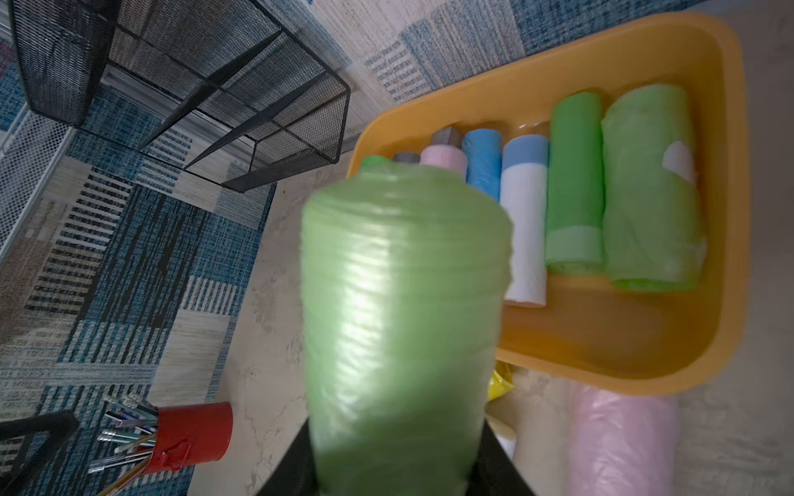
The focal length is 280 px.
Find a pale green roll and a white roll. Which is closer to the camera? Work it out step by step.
Pale green roll: pixel (654, 240), depth ≈ 17.7 cm
White roll: pixel (522, 193), depth ≈ 25.4 cm
Comparison: 17.7 < 25.4
Closer to the camera: pale green roll
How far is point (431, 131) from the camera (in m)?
0.374
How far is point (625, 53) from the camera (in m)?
0.224
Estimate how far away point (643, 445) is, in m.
0.166
